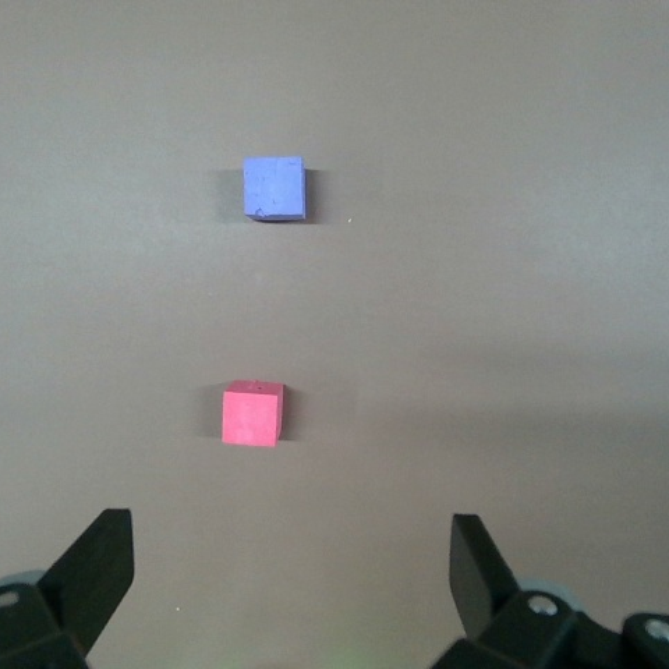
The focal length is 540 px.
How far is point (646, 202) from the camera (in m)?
0.61
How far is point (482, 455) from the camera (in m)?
0.66
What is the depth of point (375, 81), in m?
0.60
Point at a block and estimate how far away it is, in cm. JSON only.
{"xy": [273, 180], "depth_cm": 56.1}
